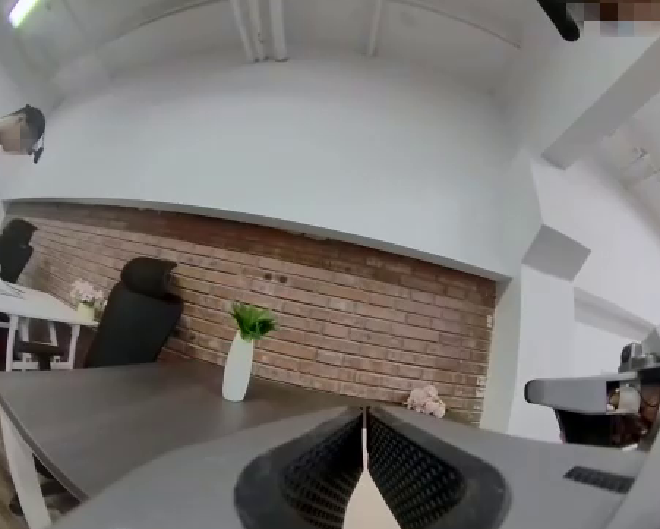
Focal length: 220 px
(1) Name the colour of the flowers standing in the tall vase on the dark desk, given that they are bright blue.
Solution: not blue; it holds green leaves
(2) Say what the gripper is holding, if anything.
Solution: nothing that can be seen
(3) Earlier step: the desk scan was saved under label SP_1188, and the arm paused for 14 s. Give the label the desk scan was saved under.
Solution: SP_1188
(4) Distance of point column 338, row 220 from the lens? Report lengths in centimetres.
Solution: 98.1
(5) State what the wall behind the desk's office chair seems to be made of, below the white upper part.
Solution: It seems to be made of reddish-brown bricks.
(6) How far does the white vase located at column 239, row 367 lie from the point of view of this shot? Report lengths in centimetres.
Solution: 59.9
